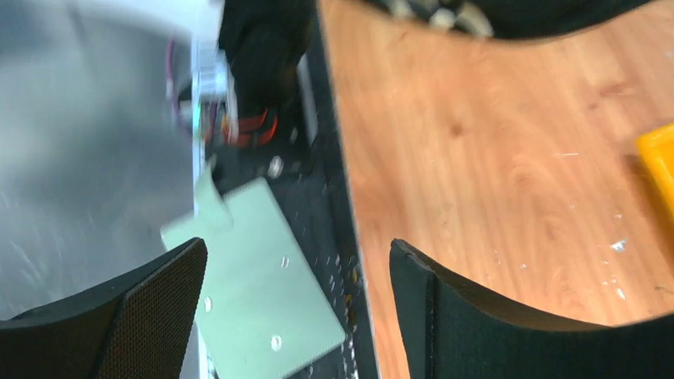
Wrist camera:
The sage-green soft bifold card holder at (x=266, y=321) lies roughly 173 mm from the fingertips.
